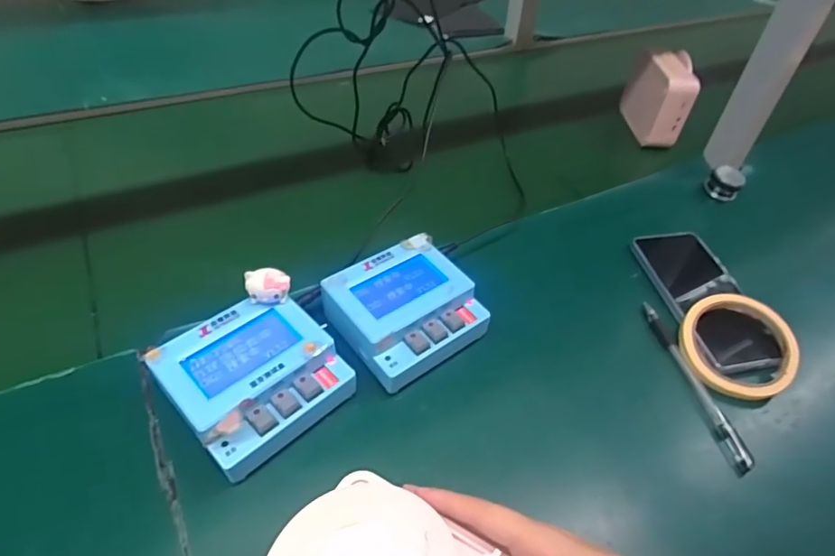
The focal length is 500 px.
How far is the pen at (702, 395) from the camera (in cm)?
41.9
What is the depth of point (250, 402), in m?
0.328
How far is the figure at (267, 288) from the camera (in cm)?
36.8
